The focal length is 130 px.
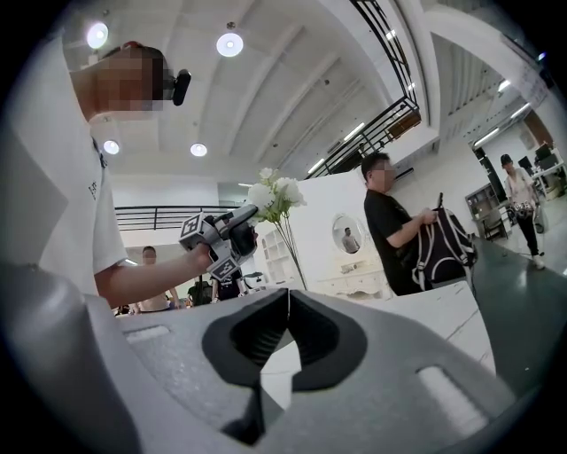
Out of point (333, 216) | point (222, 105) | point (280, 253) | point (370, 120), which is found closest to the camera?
point (333, 216)

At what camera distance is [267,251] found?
10.722 ft

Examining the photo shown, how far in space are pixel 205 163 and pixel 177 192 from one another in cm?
182.5

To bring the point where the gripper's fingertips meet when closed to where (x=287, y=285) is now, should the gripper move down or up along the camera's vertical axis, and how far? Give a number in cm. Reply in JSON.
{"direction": "down", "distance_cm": 108.4}

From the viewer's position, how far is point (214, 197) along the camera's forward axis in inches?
190.80

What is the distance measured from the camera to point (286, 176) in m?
7.329

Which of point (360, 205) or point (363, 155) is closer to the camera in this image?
point (360, 205)

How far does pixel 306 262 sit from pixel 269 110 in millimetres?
5457

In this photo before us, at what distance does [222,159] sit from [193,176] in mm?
1639

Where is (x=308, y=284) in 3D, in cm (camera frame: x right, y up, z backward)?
(46.0, -117.6, -250.3)

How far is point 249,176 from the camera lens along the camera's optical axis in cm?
598.1

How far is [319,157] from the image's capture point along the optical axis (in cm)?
693.2

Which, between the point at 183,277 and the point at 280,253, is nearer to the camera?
the point at 183,277

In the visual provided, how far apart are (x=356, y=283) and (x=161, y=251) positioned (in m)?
5.903

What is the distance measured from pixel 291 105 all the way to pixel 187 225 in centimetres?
576.1

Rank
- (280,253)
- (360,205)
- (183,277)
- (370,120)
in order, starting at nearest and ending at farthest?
(183,277) < (360,205) < (280,253) < (370,120)

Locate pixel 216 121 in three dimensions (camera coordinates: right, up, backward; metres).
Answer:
(-2.571, 3.876, -3.959)

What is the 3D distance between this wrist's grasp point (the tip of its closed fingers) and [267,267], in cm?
342.0

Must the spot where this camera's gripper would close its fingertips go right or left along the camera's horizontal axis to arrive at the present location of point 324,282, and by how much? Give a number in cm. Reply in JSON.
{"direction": "right", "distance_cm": 54.2}

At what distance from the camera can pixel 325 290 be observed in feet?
5.553

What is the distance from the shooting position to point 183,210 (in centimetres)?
401.0

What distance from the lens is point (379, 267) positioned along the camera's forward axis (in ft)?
4.136

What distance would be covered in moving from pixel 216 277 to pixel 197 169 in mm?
6271

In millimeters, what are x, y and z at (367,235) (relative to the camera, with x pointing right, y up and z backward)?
(1093, -143, -1631)

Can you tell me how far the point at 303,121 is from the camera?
4.807 m

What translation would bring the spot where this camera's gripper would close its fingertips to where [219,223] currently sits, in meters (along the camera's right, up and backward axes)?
(-0.142, 0.055, -0.179)

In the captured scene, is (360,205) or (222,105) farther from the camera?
(222,105)
